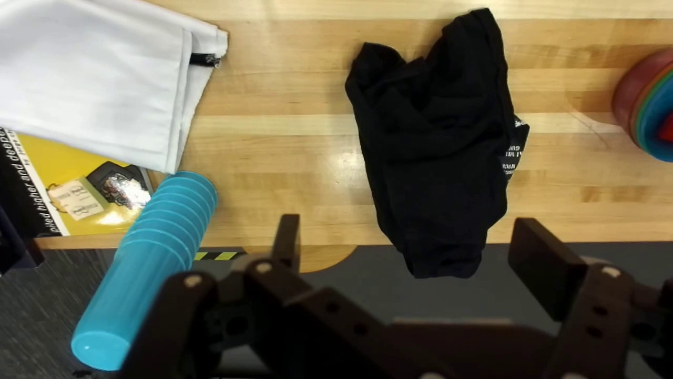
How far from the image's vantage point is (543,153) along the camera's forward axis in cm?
49.3

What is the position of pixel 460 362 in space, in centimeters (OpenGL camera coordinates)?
(2.6, -3.7, -8.3)

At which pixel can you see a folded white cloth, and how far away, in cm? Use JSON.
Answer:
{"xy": [99, 73], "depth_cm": 39.8}

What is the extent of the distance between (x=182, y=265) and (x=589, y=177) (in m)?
0.515

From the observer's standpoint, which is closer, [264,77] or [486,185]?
[486,185]

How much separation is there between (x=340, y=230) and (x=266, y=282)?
44.8 cm

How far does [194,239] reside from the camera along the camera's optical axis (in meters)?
0.418

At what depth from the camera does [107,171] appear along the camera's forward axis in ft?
1.585

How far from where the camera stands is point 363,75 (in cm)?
39.0

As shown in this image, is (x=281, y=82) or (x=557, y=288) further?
(x=281, y=82)

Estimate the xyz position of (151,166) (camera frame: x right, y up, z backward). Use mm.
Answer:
(-224, 29, -465)

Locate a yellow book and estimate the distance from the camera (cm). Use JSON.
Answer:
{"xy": [90, 189], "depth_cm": 48.7}

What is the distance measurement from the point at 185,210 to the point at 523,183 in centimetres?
43.1

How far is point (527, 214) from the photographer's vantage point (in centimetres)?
54.5

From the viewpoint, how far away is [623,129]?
1.467ft

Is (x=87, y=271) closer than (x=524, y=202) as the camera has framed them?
No

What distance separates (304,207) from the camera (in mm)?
529

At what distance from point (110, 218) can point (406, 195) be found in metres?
0.403

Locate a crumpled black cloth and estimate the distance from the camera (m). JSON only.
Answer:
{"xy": [436, 158], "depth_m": 0.357}

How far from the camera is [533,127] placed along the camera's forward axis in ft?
1.552
